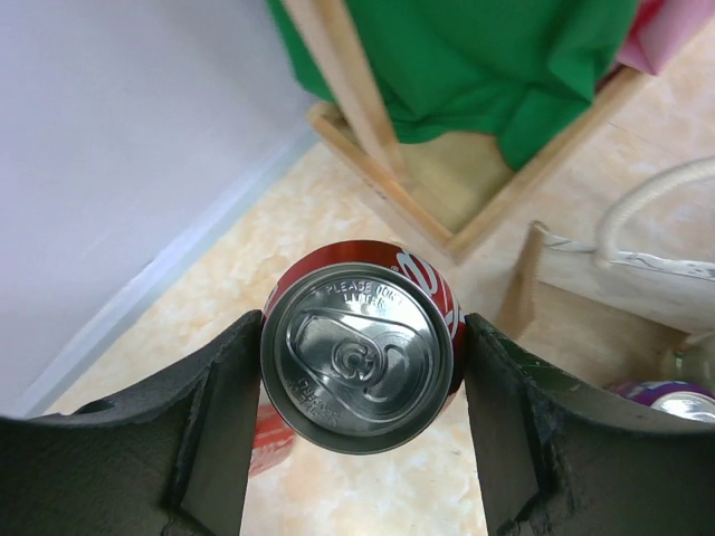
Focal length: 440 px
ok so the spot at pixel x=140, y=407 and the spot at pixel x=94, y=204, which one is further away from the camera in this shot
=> the spot at pixel x=94, y=204
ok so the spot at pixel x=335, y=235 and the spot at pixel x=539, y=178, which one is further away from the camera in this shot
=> the spot at pixel x=335, y=235
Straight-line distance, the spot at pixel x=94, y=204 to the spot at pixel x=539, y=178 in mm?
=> 445 mm
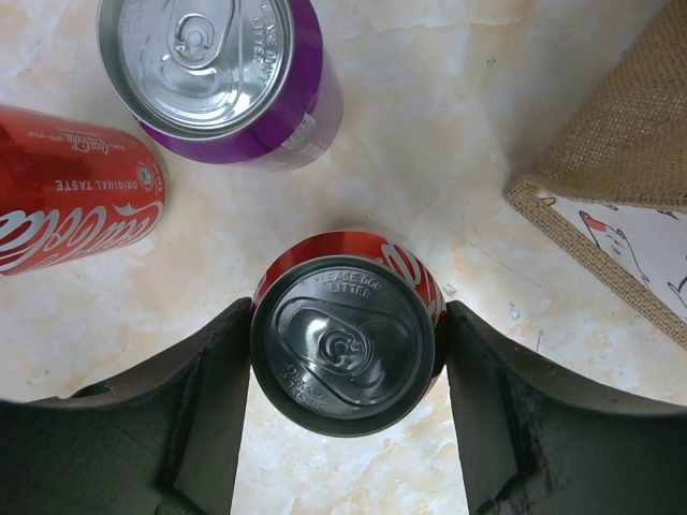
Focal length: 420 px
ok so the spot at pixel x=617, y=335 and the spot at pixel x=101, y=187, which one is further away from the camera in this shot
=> the spot at pixel x=617, y=335
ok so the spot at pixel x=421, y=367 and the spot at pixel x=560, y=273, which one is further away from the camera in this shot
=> the spot at pixel x=560, y=273
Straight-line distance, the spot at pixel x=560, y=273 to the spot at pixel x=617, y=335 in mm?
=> 50 mm
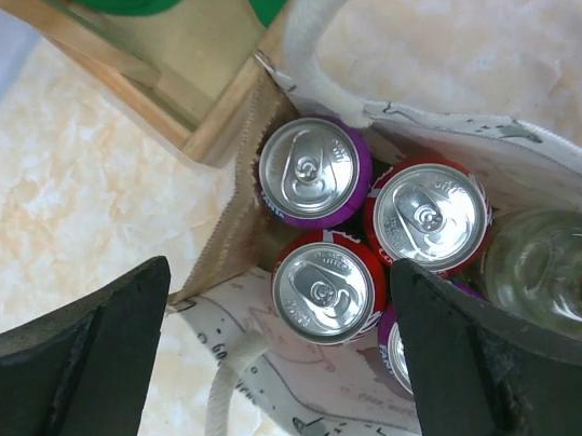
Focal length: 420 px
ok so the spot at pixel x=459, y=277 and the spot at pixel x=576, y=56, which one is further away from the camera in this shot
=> the spot at pixel x=576, y=56
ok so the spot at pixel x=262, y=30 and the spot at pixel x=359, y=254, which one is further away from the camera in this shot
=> the spot at pixel x=262, y=30
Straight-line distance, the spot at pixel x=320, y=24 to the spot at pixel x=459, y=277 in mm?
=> 168 mm
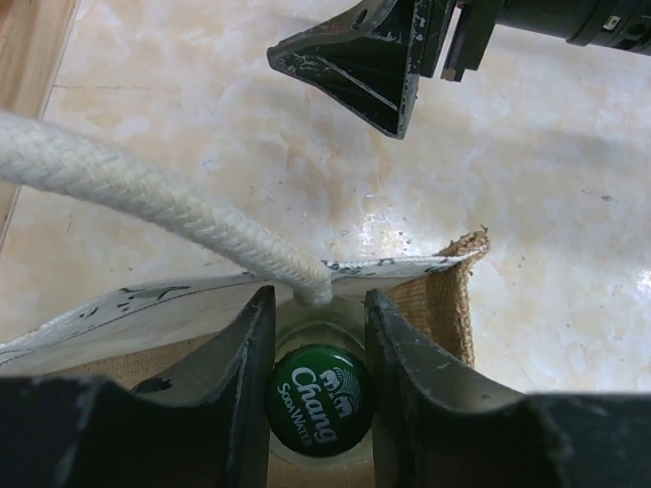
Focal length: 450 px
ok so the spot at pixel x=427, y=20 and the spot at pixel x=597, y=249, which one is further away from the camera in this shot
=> the spot at pixel x=597, y=249
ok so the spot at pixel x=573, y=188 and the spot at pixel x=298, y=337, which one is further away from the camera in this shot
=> the spot at pixel x=573, y=188
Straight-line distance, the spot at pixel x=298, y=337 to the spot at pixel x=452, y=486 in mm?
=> 84 mm
